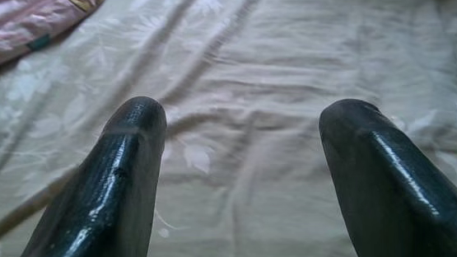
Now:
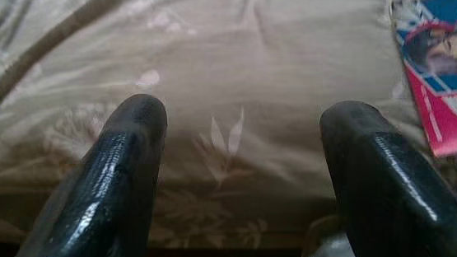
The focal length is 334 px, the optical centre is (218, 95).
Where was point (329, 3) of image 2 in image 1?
[311, 220]
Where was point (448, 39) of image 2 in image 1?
out of view
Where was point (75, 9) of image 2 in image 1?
[53, 177]
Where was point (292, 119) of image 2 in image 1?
out of view
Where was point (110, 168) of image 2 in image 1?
on the gripper
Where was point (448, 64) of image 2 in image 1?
out of view
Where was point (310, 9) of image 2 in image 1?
[289, 223]
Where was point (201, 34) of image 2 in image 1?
[173, 234]
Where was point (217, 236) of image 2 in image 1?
out of view
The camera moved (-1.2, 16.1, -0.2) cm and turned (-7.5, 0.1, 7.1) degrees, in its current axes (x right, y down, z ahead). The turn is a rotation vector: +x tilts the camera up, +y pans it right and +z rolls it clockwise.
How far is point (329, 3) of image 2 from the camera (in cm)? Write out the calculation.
Match in image 1: (311, 220)
Lens distortion: small
With the camera's turn undone = (311, 220) rotated by (7.5, -0.1, -7.1) degrees = (319, 161)
Shift in y = 161 - 3 = 158 px
Pixels from centre = 161 - 95 = 66 px
Depth = (focal length * move down - pixels from centre * move ahead) / shift = (334 * 16.1 - 66 * (-0.2)) / 158 = (5377.4 - (-13.2)) / 158 = 5390.6 / 158 = 34.1 cm
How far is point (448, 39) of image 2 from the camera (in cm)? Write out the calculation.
Match in image 1: out of view, so can't triangulate
Depth ~ 29.6 cm
